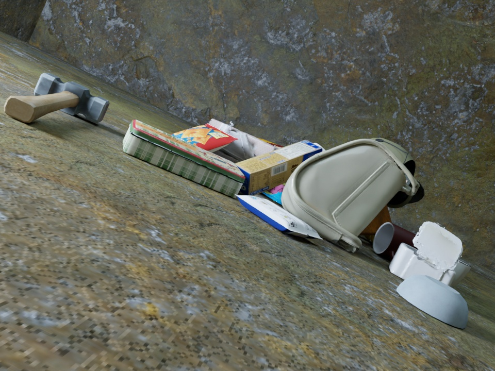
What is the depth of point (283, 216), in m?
0.744
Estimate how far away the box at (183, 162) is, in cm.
81.5
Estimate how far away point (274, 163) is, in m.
0.940
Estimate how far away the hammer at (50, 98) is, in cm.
73.8
